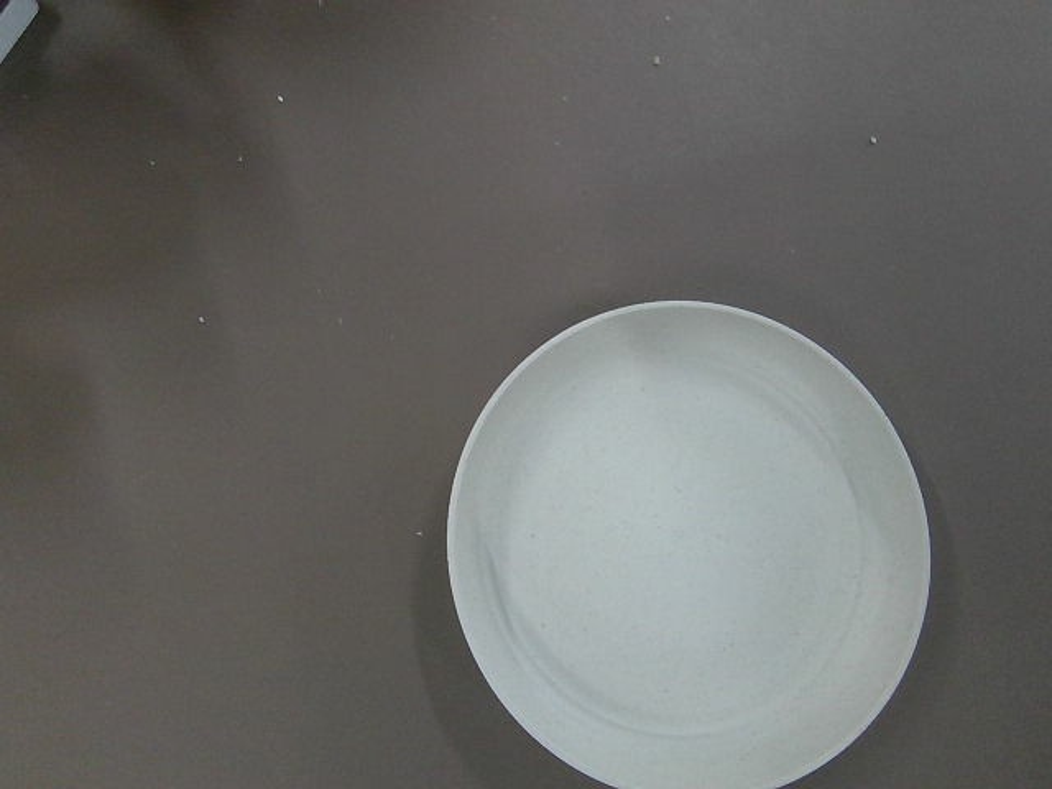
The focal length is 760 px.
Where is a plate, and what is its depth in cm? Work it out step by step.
Location: (687, 525)
Endpoints: (447, 545), (927, 545)
Size in pixels = 927 - 447 = 480 px
Physical size ~ 20.1 cm
Depth = focal length * physical size / size in pixels = 760 * 20.1 / 480 = 31.8 cm
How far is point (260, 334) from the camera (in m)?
0.335
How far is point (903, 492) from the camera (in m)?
0.327
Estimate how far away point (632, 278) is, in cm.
35.3
